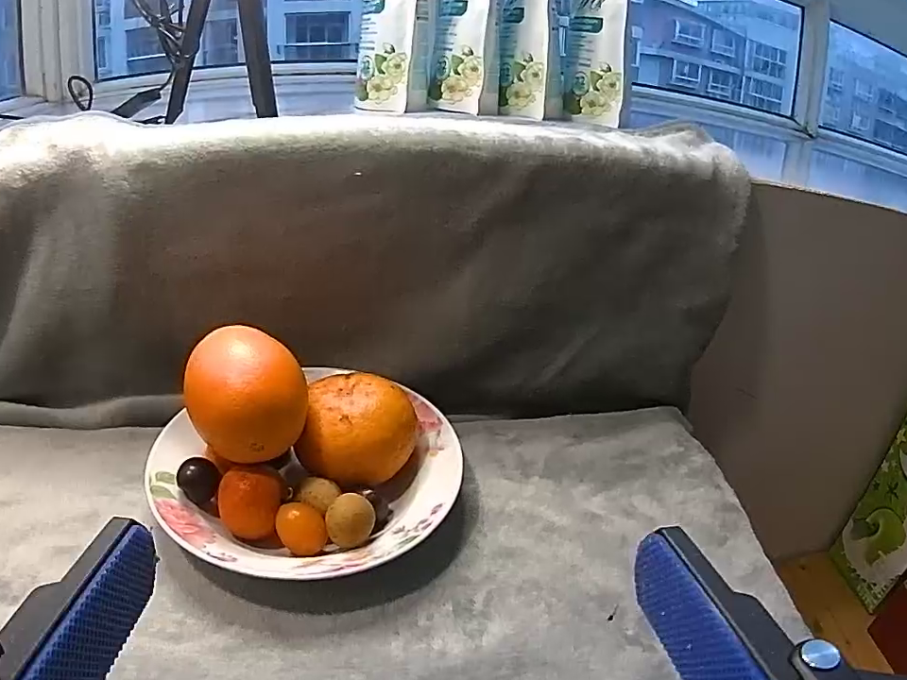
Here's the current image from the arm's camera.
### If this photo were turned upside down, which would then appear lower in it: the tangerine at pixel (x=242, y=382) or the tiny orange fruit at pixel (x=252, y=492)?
The tangerine

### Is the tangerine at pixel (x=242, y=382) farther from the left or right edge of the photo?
Right

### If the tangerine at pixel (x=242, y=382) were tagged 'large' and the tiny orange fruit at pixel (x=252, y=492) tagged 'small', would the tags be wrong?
No

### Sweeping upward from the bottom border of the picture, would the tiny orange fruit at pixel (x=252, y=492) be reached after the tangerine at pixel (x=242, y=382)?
No

